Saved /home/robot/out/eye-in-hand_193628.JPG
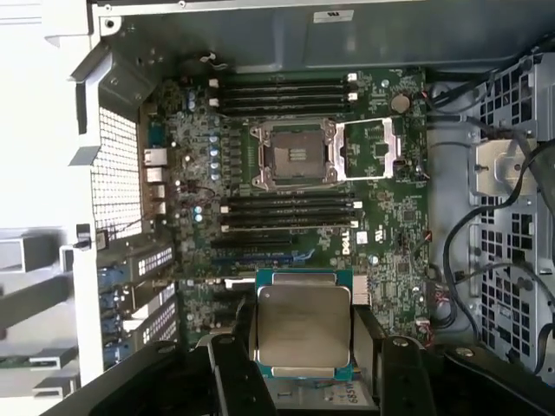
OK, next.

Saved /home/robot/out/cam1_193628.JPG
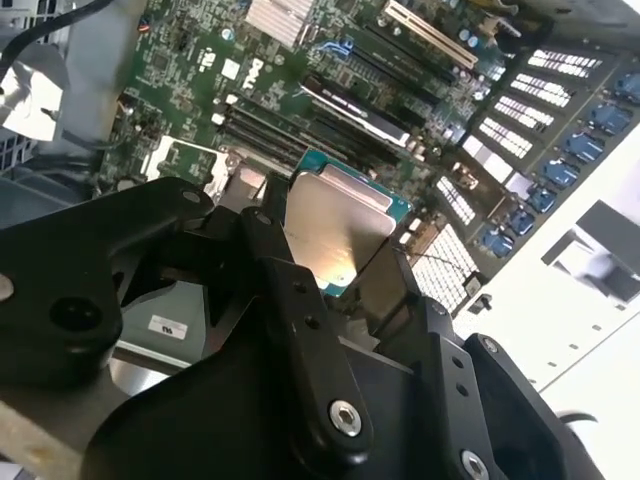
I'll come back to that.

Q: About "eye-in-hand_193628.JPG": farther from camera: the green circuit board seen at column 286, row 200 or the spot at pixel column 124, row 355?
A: The farther one is the green circuit board seen at column 286, row 200.
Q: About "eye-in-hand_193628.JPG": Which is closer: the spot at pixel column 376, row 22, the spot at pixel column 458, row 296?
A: It looks like the spot at pixel column 376, row 22 is nearer.
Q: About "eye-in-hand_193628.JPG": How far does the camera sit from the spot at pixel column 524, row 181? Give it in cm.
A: It's 29.2 centimeters away.
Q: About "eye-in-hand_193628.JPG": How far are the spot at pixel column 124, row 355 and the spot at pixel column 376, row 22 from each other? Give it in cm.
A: They're about 33.4 centimeters apart.
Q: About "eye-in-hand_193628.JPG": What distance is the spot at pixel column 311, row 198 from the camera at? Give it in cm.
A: It's 38.1 centimeters away.
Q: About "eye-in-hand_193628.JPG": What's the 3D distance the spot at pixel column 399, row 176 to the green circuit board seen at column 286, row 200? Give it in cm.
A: Looks like 12.8 centimeters.
